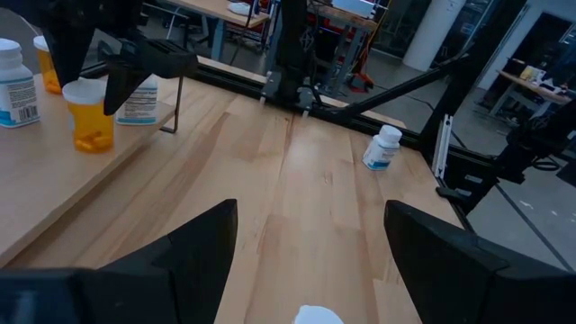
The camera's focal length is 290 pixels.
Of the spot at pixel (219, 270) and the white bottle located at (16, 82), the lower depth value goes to the spot at pixel (219, 270).
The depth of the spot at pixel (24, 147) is 11.9 inches.
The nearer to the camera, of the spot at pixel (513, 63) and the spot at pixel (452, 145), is the spot at pixel (452, 145).
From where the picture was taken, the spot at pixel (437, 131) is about 27.2 inches away.
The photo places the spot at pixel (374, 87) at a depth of 147.8 inches.
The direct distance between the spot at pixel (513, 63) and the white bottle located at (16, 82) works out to 223.5 inches.
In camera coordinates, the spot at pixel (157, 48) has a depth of 10.0 inches.
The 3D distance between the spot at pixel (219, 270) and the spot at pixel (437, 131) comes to 28.3 inches.
